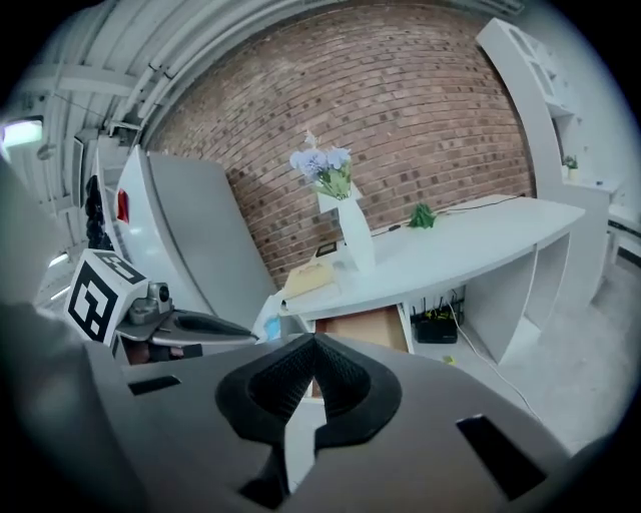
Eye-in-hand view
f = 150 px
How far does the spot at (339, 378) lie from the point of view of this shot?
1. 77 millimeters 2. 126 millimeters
1
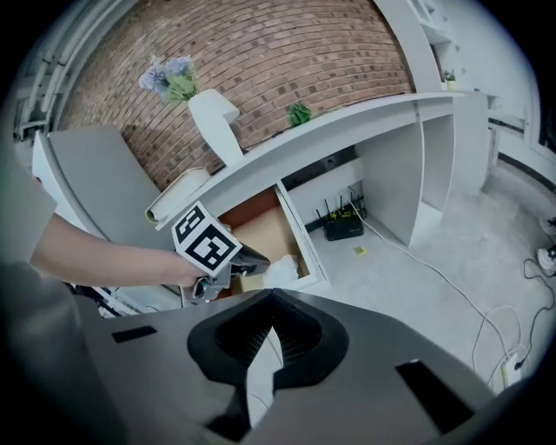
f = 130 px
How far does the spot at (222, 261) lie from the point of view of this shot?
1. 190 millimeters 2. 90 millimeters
1
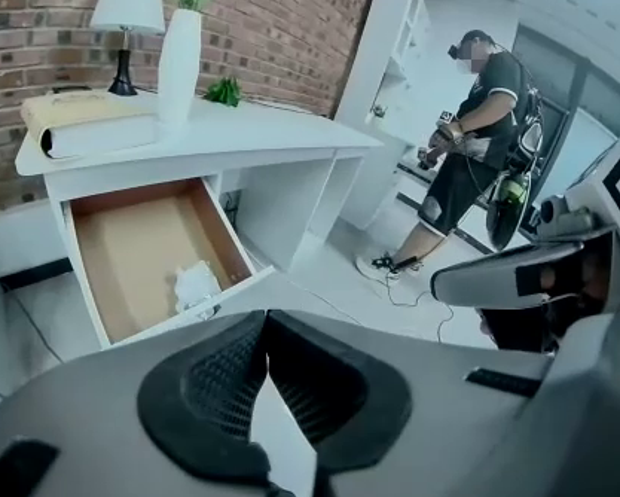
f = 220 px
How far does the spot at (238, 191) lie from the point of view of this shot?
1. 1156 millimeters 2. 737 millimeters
1
